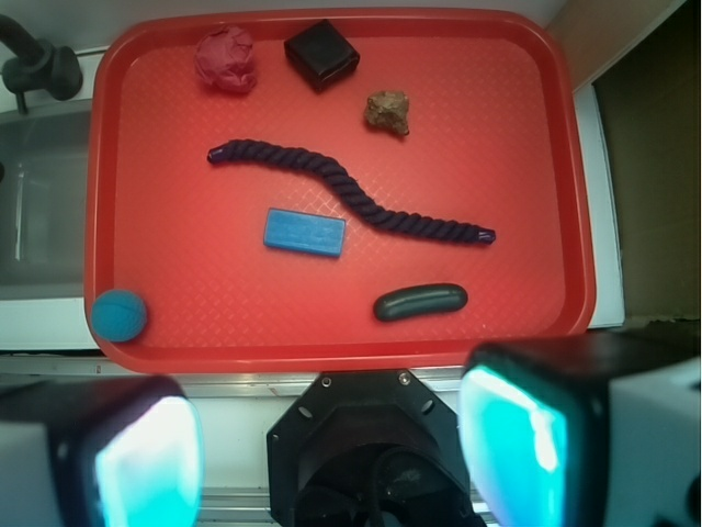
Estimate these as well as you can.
Seen from the camera, the ball at pixel (119, 315) lies at a depth of 0.265 m.
Straight-line distance, the ball at pixel (119, 315) to the point at (194, 25): 0.253 m.
The distance of the point at (292, 377) from the point at (328, 277) is about 0.085 m.
The point at (292, 377) appears at a camera distance of 0.288 m.
The point at (194, 25) has a depth from the camera of 0.301 m.
The camera sees the point at (498, 104) at a depth of 0.310 m.
The distance from the point at (51, 70) to the point at (206, 226) is 0.196 m.
